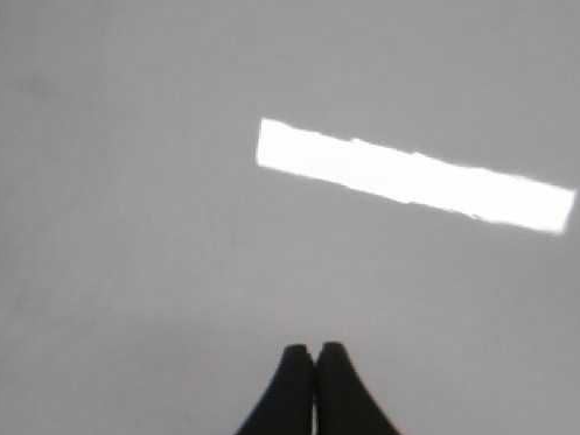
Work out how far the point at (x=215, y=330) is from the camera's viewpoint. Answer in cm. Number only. 20.6
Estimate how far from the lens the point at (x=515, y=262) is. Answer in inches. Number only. 8.4
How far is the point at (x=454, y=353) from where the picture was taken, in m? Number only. 0.202
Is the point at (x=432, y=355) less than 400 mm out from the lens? yep
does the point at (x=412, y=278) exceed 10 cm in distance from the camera yep
